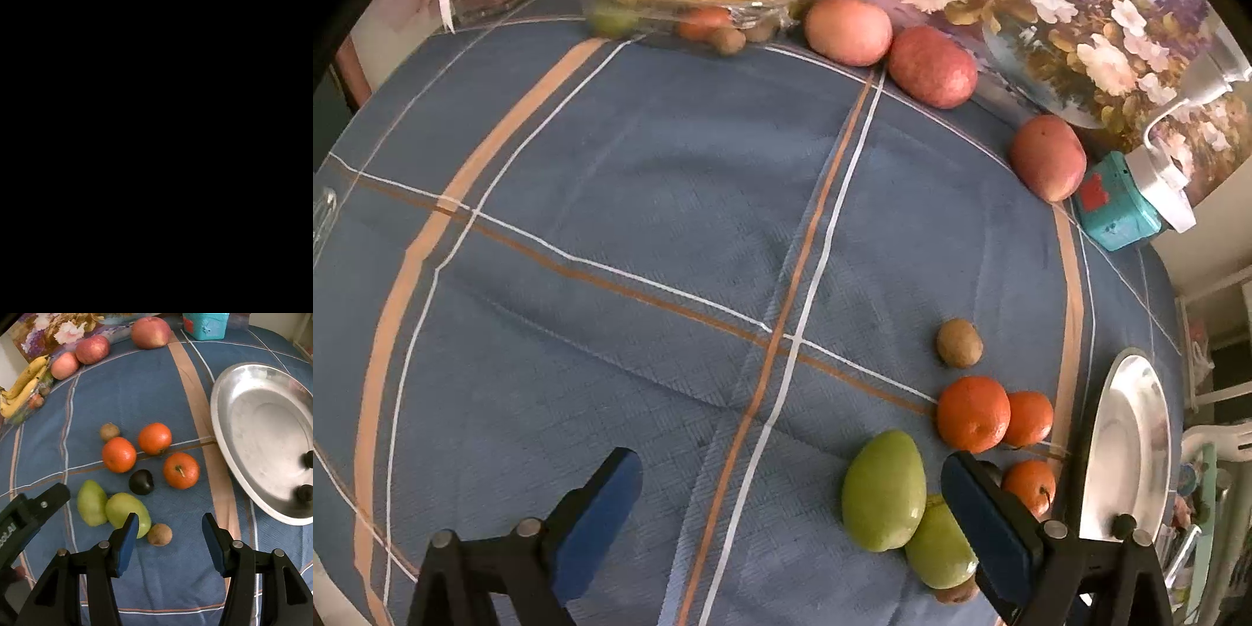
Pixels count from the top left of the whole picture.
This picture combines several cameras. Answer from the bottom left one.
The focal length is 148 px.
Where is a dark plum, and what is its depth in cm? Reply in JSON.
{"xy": [141, 482], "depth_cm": 15.0}
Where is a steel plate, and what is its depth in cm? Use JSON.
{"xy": [242, 392], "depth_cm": 16.8}
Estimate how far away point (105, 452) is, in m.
0.147
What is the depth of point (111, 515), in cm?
13.6
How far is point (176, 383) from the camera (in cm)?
17.8
